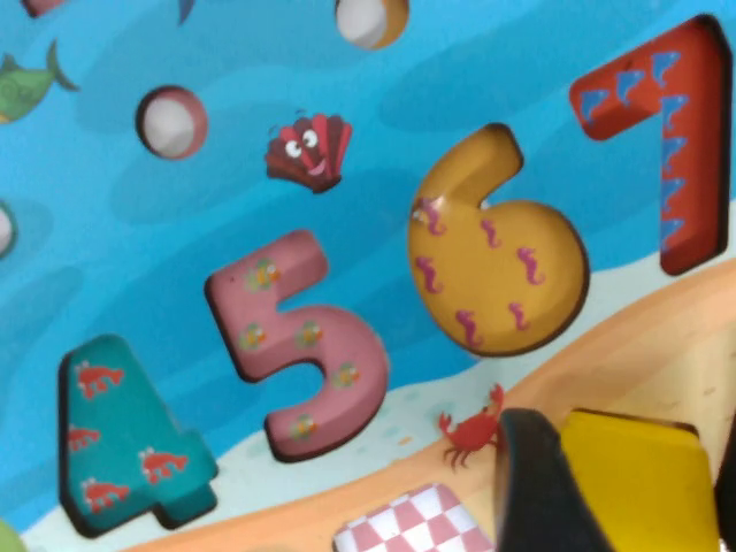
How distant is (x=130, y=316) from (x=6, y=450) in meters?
0.036

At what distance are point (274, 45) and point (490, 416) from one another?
7.7 cm

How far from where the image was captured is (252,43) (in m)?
0.123

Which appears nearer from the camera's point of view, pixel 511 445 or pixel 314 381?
pixel 511 445

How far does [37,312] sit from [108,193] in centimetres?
2.6

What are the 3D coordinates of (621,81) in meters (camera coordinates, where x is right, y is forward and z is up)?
(0.044, 0.123, 0.035)

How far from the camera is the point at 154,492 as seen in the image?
132 mm

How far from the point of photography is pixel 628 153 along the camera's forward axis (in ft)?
0.407

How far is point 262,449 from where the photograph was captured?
0.431ft

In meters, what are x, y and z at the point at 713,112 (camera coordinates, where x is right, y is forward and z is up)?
(0.060, 0.123, 0.030)

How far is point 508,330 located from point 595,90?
4.5 cm

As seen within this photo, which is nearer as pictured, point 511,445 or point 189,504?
point 511,445

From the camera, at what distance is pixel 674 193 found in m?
0.125

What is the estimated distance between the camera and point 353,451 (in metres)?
0.131

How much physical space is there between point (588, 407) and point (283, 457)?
0.187 feet

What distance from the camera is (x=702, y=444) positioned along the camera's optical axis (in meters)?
0.128

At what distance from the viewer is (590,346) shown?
0.419 ft

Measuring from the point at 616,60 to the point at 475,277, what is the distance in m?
0.045

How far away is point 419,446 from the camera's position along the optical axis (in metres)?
0.131

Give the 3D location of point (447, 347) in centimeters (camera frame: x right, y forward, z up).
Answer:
(1.4, 12.8, -1.2)
